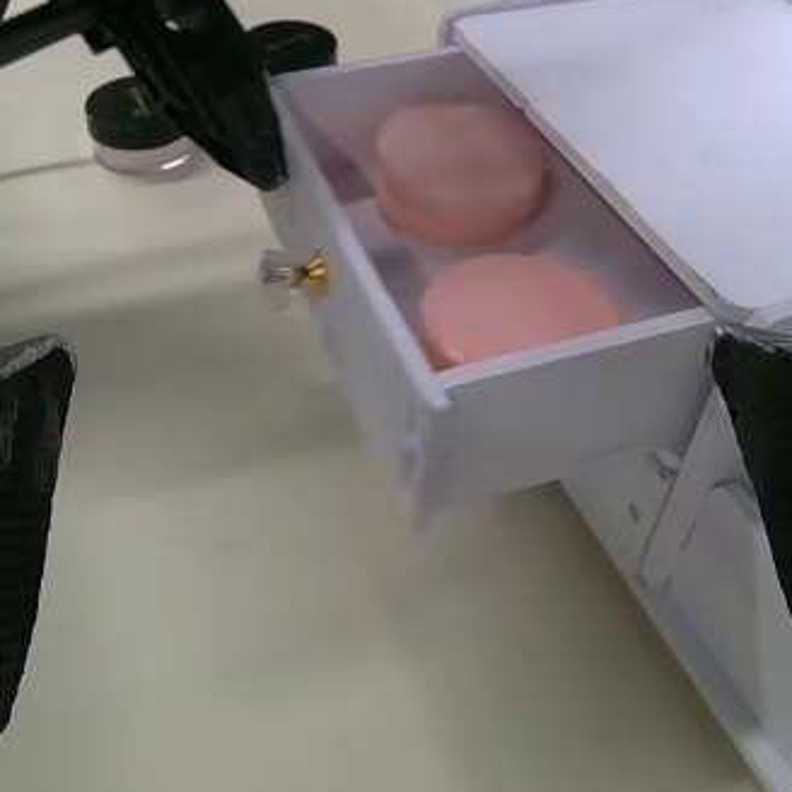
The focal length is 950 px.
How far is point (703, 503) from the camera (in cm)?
25.5
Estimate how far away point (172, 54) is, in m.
0.269
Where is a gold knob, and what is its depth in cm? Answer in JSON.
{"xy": [290, 278], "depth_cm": 26.9}
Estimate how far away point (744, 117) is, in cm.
28.0
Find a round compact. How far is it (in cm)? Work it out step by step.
Pixel: (493, 307)
Edges: (424, 323), (598, 280)
Apparent span = √((598 - 424)² + (323 - 280)²) = 179 px
Physical span ≈ 5.1 cm
Distance from the camera = focal length × physical span / apparent span = 950 × 5.1 / 179 = 27.1 cm
